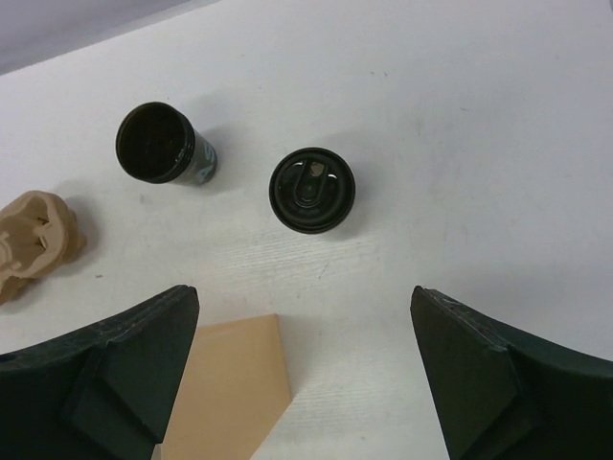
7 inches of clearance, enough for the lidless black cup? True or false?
True.
